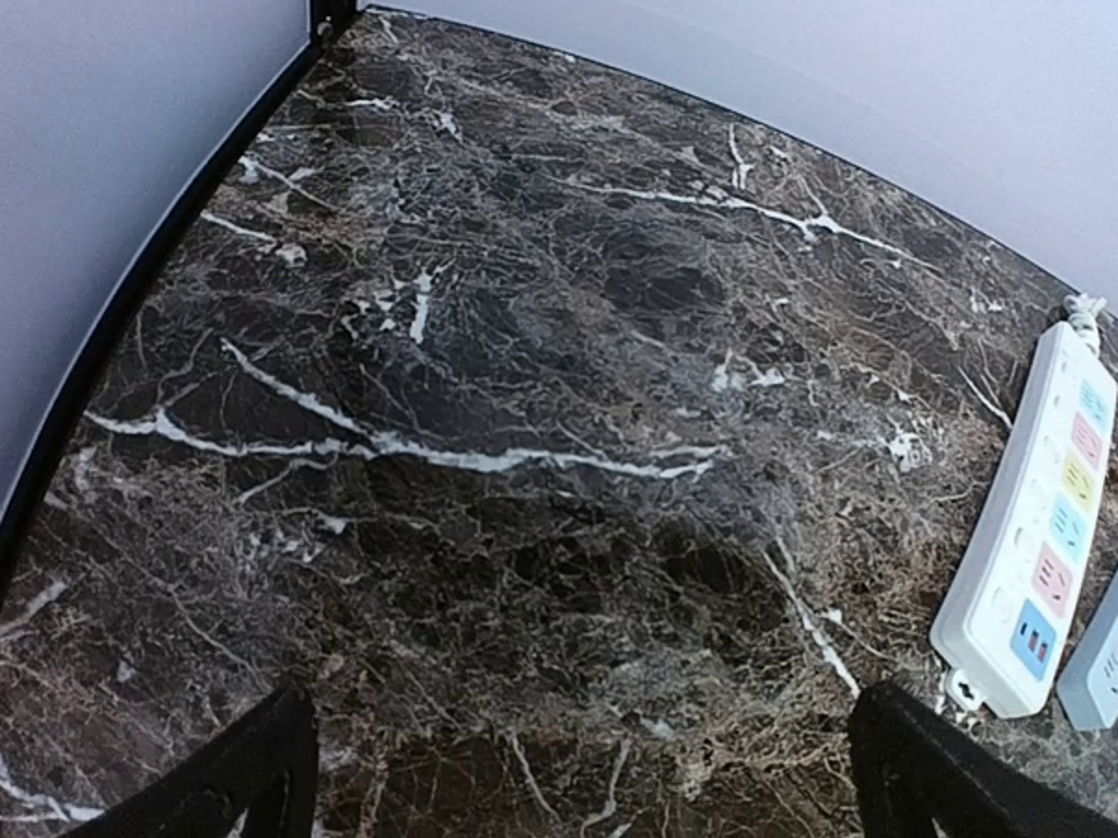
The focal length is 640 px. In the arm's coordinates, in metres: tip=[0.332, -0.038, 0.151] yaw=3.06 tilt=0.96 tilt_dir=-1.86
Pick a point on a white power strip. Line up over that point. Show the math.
White power strip: pixel (1003, 623)
Where the gripper would land: (483, 726)
Offset right in the picture ≈ 0.246 m
Offset up in the picture ≈ 0.025 m
Picture right, in the arm's axes = (cos(yaw), sin(yaw)) = (cos(3.06), sin(3.06)) = (-0.997, 0.082)
Picture up, in the arm's axes = (-sin(yaw), cos(yaw)) = (-0.082, -0.997)
Move = offset right · picture right + offset up · picture up = 0.246 · (-0.997, 0.082) + 0.025 · (-0.082, -0.997) = (-0.247, -0.005) m
Target = tip + move = (0.332, -0.038) + (-0.247, -0.005) = (0.085, -0.043) m
Distance to move = √((-0.247)² + (-0.005)²) = 0.247 m
Lined up to begin with (within 0.02 m)? 0.247 ≥ 0.02, so no
